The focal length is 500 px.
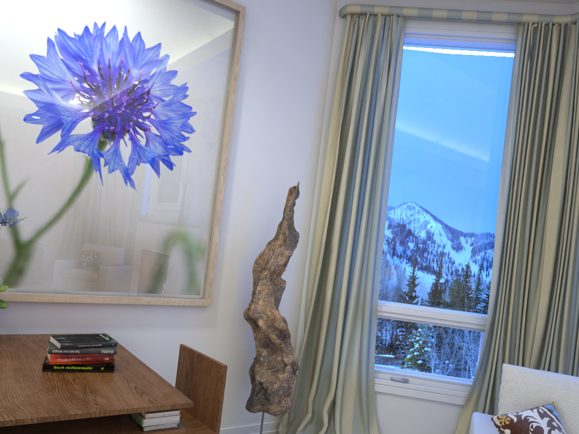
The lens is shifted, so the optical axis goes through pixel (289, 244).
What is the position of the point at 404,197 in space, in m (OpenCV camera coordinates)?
(0.64, -0.26, 2.80)

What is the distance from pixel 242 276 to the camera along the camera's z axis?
8.40 feet

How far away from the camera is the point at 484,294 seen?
273 cm

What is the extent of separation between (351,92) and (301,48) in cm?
36

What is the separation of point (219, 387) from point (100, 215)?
89cm

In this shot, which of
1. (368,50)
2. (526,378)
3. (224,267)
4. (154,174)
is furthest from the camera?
(368,50)

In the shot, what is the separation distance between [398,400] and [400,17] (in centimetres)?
206

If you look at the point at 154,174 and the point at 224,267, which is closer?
the point at 154,174

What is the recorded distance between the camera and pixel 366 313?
2.66 m

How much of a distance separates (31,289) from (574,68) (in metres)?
2.72

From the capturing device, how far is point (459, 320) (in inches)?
105

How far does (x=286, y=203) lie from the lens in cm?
247

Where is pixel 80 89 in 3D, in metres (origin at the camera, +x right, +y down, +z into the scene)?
(-0.85, -0.63, 2.04)

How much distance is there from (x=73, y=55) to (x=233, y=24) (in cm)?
78

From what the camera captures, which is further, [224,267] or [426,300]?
[426,300]

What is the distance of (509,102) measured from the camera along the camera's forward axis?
2.61 meters

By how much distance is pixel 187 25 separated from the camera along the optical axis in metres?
2.28

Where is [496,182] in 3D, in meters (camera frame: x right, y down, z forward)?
(1.13, -0.33, 2.73)

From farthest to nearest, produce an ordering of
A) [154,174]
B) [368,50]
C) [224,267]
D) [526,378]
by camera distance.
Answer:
[368,50] → [224,267] → [154,174] → [526,378]

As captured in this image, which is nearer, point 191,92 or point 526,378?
point 526,378

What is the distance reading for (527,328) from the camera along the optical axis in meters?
2.57

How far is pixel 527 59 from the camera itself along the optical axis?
2.59 meters

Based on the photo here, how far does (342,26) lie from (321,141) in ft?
2.12
